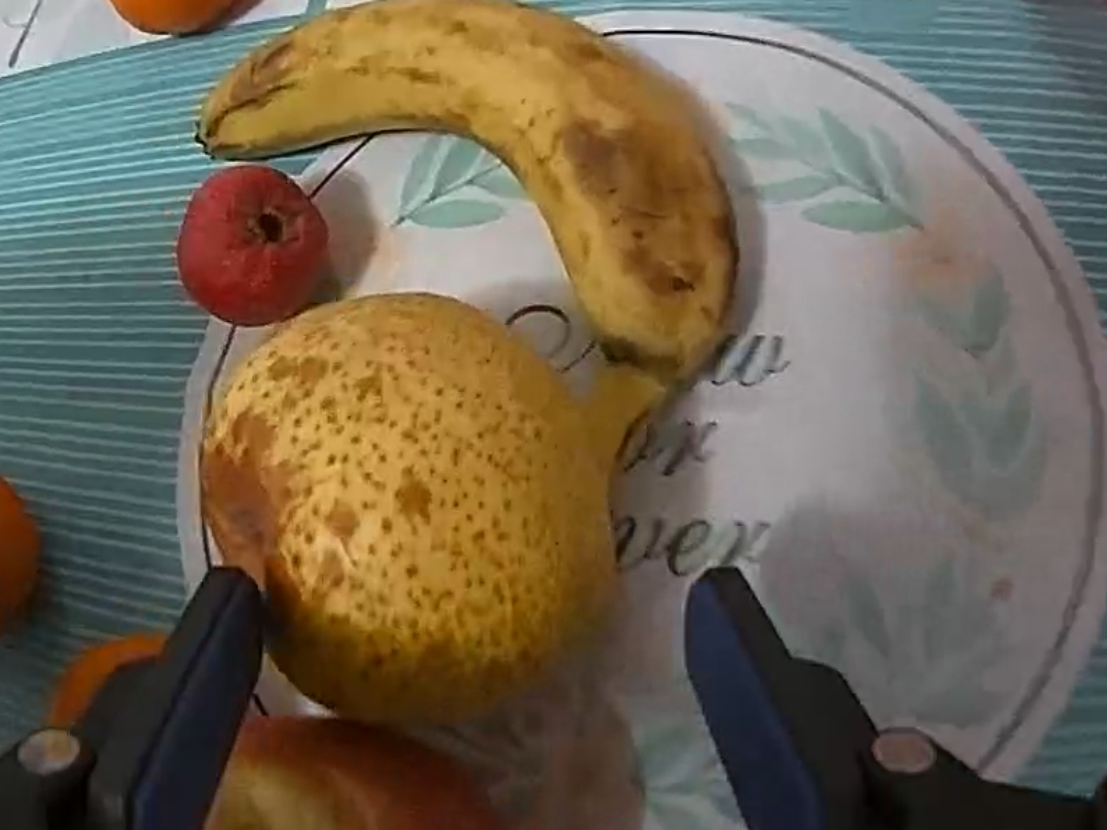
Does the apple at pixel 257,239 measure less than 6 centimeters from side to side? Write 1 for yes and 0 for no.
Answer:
1
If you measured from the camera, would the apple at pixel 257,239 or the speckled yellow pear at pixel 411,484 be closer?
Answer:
The speckled yellow pear.
